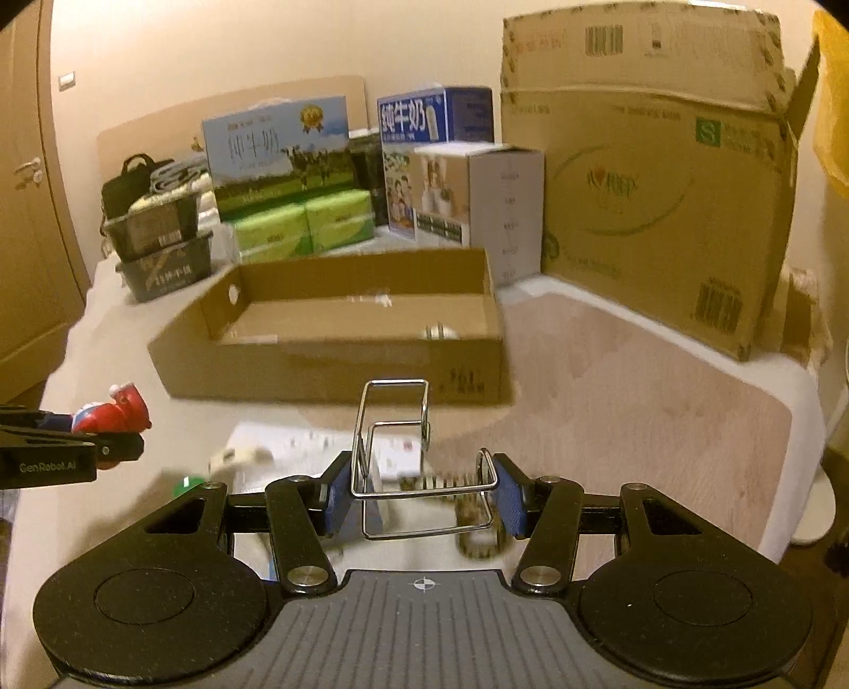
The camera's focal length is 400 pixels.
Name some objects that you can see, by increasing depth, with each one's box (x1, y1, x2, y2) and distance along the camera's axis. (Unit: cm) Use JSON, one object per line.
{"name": "large cardboard box", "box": [501, 2, 819, 359], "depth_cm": 30.1}
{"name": "large cardboard box", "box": [411, 142, 544, 287], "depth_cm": 43.7}
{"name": "large cardboard box", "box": [148, 249, 509, 404], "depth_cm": 44.1}
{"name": "black plastic container", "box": [102, 191, 200, 263], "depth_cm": 52.5}
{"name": "blue milk carton box", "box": [378, 86, 494, 238], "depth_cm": 56.9}
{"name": "black plastic container", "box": [116, 231, 212, 302], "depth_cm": 59.2}
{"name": "blue milk carton box", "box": [203, 96, 354, 219], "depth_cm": 59.2}
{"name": "green tissue pack", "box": [230, 204, 313, 263], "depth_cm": 61.1}
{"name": "green tissue pack", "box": [304, 189, 375, 253], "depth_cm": 66.6}
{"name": "black plastic container", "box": [349, 130, 388, 225], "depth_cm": 73.0}
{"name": "black bag", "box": [101, 153, 174, 219], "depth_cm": 110.8}

